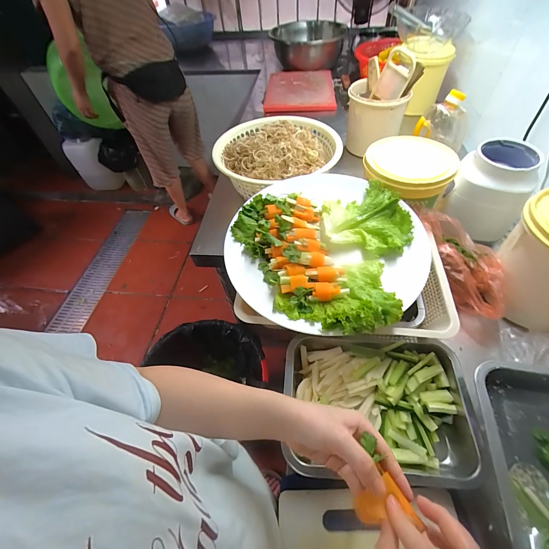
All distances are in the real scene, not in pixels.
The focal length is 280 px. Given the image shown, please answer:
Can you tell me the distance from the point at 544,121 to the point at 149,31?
4.422 ft

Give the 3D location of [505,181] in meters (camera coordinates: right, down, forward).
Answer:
(0.471, -0.189, 0.542)

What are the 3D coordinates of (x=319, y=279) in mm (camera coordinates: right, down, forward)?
(74, 8, 448)

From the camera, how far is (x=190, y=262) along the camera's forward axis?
1812 millimetres

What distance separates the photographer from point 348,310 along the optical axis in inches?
15.40

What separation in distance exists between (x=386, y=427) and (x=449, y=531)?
0.17 m

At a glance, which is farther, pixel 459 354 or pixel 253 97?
pixel 253 97

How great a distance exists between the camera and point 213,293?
1.61 m

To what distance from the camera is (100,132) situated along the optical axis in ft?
5.67

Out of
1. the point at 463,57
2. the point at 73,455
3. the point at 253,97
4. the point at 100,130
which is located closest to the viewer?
the point at 73,455

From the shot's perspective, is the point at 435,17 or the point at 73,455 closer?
the point at 73,455

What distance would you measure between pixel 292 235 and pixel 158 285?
56.64 inches

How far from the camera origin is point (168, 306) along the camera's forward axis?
1604 millimetres

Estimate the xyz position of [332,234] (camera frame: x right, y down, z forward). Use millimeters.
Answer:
(106, -73, 497)

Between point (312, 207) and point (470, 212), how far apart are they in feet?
1.21

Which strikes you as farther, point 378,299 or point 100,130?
point 100,130

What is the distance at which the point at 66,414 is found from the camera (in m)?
0.20

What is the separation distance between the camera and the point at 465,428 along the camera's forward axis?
1.296 feet

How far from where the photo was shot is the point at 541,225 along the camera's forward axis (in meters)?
0.39

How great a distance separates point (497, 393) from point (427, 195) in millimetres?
363

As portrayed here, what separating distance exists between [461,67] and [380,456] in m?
1.44

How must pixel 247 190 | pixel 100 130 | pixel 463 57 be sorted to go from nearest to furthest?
pixel 247 190
pixel 463 57
pixel 100 130

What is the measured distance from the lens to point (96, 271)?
183.5 cm
